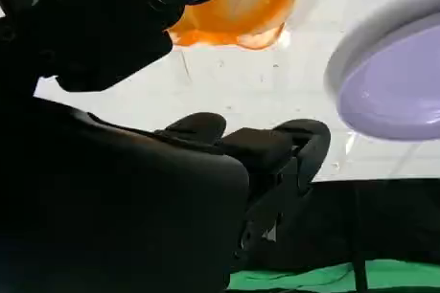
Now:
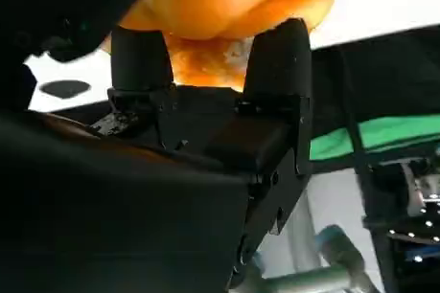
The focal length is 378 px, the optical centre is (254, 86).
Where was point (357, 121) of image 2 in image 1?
[363, 257]
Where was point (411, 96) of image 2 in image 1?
[418, 242]
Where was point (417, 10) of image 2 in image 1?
[424, 164]
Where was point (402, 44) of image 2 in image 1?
[412, 190]
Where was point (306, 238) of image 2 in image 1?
out of view
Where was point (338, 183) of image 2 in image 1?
out of view
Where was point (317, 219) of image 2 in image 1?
out of view
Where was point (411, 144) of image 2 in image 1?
out of view
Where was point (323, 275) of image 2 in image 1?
out of view
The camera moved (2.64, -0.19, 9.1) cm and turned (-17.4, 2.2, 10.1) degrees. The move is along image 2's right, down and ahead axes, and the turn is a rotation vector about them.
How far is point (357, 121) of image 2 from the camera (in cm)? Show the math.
Match in image 1: (363, 257)
Lens distortion: small
With the camera's turn undone = (363, 257) rotated by (17.4, -2.2, -10.1) degrees = (356, 113)
Disparity in y = 113 - 121 = -8 px, too small to triangulate
Depth ~ 77.4 cm
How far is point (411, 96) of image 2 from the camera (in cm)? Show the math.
Match in image 1: (418, 242)
Lens distortion: small
With the camera's turn undone = (418, 242) rotated by (17.4, -2.2, -10.1) degrees = (405, 92)
Disparity in x = 405 - 411 = -6 px, too small to triangulate
Depth ~ 78.7 cm
